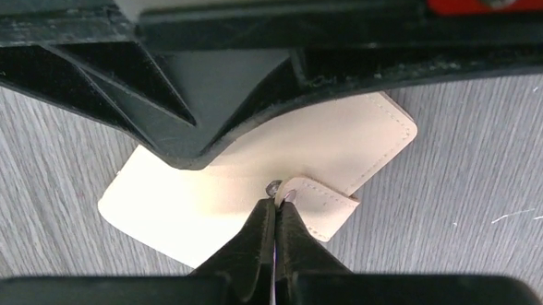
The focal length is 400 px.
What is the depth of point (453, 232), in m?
0.194
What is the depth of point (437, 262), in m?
0.203
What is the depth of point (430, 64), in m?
0.049
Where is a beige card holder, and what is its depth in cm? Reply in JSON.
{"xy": [319, 147], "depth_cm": 14.9}
